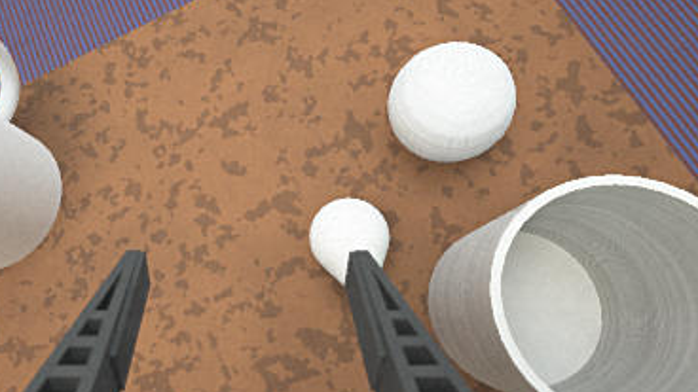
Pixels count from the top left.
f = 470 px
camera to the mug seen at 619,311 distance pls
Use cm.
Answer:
Depth: 23.6 cm.
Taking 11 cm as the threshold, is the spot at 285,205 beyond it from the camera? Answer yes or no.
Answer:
Yes.
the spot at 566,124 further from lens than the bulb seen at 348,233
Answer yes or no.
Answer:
Yes.
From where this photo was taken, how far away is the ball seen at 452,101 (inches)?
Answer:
8.5 in, roughly.
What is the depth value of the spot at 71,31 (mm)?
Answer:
Roughly 1228 mm.
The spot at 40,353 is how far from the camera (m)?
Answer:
About 0.226 m.
